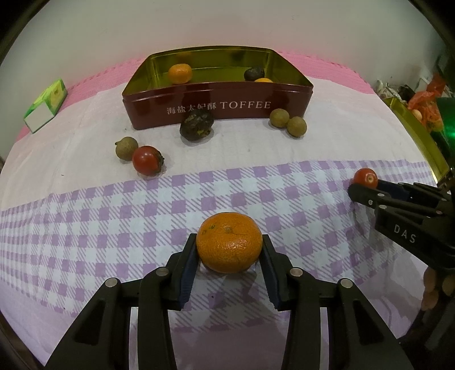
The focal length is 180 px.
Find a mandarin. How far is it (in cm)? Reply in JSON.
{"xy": [229, 246], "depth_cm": 9.5}
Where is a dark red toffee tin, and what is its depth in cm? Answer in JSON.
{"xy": [216, 106], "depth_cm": 18.3}
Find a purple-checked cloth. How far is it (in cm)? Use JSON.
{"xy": [113, 227], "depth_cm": 13.1}
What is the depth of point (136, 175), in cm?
15.7
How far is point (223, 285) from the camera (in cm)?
11.7
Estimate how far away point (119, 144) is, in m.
0.15
